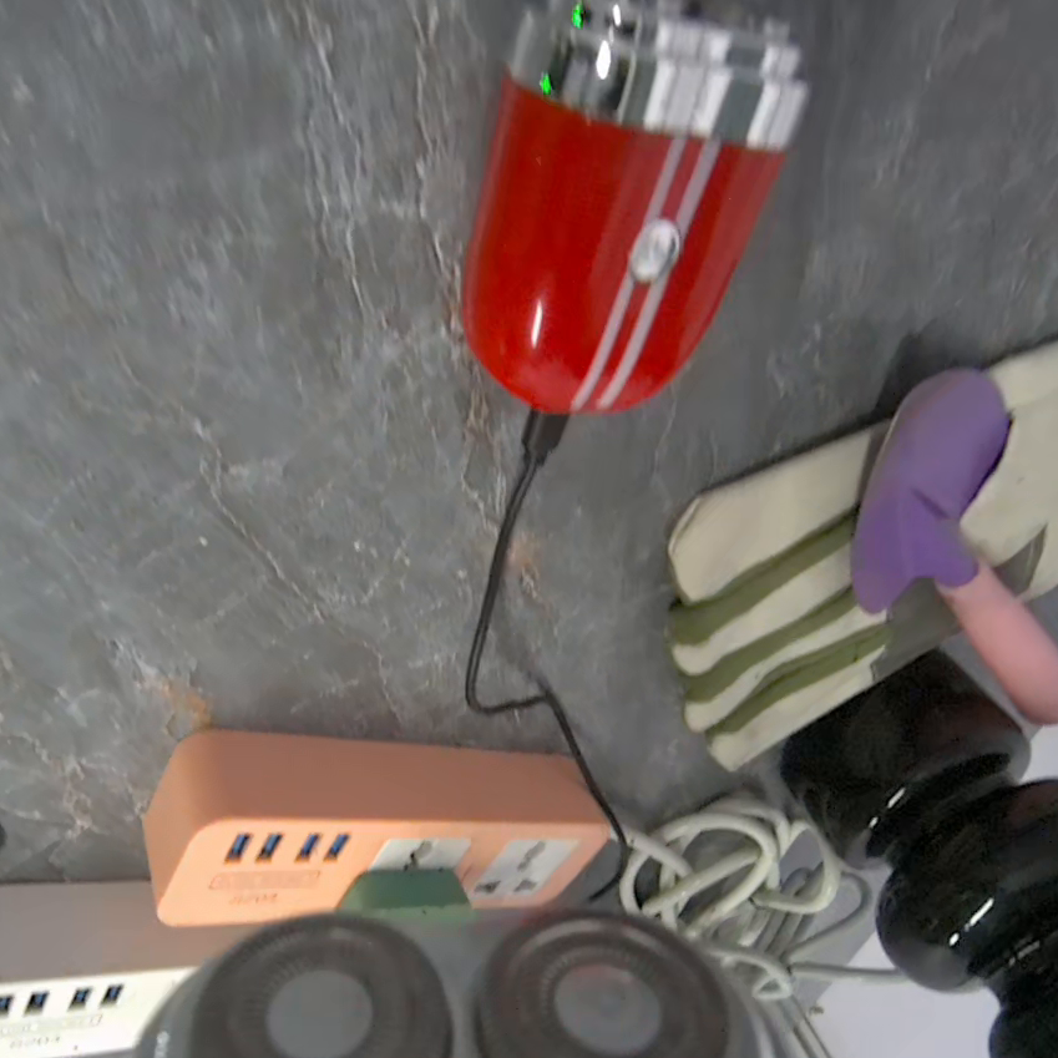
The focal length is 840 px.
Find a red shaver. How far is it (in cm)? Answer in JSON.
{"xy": [618, 251], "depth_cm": 15.2}
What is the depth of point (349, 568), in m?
0.222
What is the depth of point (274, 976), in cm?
6.6
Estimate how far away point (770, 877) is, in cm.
44.3
